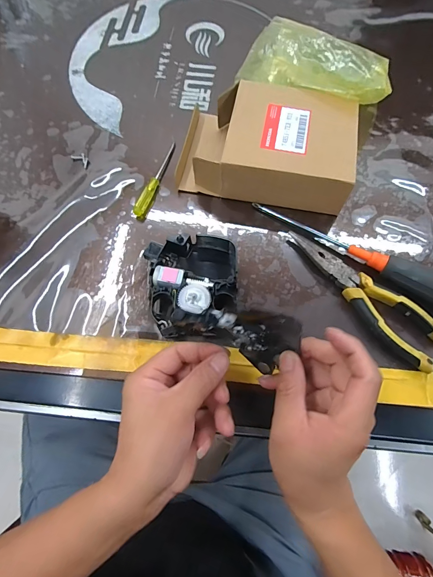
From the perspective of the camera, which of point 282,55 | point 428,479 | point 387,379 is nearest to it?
point 387,379

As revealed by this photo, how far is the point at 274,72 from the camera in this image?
437 millimetres

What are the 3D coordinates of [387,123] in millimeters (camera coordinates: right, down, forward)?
(241, -230, 446)

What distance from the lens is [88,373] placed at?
1.042 ft

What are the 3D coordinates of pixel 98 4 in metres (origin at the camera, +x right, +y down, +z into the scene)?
(-0.197, -0.478, 0.573)

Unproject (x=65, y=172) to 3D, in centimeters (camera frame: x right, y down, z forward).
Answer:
(-19.1, -14.6, 42.1)

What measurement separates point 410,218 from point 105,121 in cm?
42.2

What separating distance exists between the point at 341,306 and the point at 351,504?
183mm

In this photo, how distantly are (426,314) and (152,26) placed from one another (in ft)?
1.975

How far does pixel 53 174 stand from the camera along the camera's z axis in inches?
16.62

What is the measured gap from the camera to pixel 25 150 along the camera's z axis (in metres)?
0.440

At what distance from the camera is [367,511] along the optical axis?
974 mm

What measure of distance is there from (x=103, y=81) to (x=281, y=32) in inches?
10.42

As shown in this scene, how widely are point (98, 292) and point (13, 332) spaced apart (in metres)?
0.092

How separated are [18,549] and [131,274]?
255 mm

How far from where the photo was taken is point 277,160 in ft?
1.136

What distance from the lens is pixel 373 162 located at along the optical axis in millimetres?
418

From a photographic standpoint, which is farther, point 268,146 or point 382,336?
point 268,146

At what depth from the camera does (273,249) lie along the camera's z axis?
0.365 m

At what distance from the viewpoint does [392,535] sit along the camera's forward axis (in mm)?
930

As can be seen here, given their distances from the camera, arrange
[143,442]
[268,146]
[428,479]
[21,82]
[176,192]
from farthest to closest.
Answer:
[428,479] → [21,82] → [176,192] → [268,146] → [143,442]

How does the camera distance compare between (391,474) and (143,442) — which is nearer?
(143,442)

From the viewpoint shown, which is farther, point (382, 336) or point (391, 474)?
point (391, 474)
